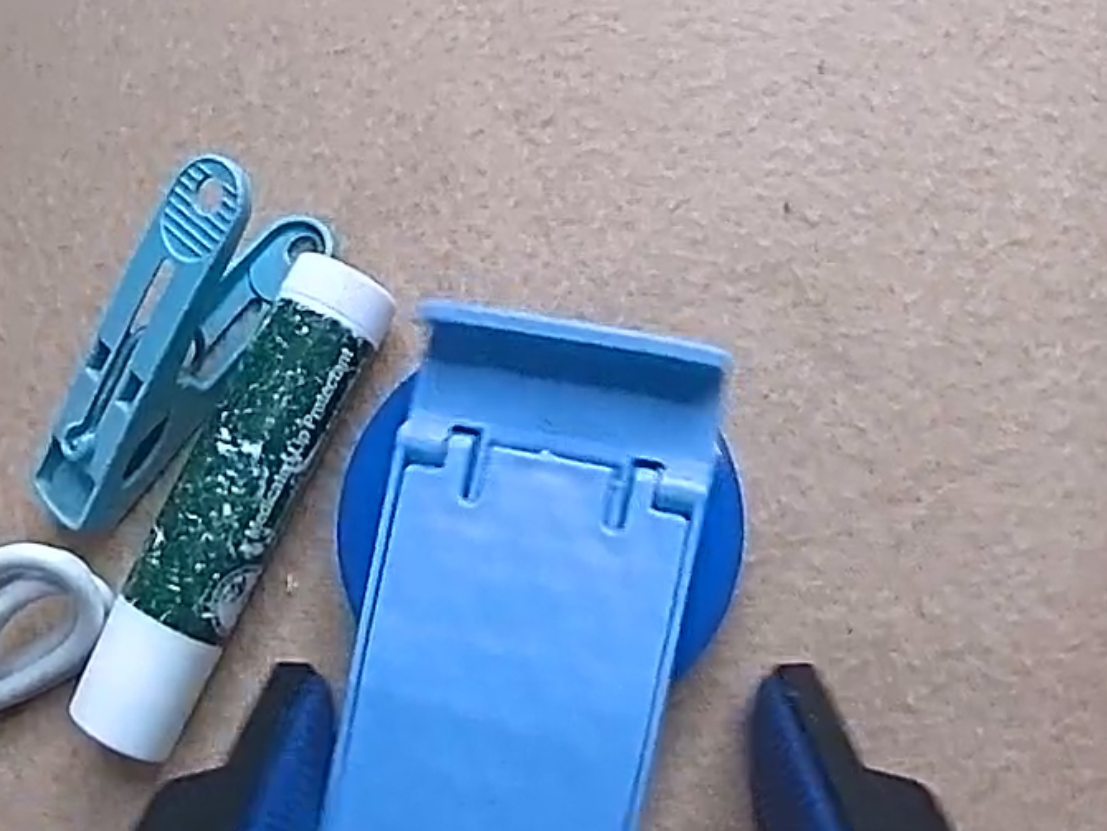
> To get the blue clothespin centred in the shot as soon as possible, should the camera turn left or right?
Left.
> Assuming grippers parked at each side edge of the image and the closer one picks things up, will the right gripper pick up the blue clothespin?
No.
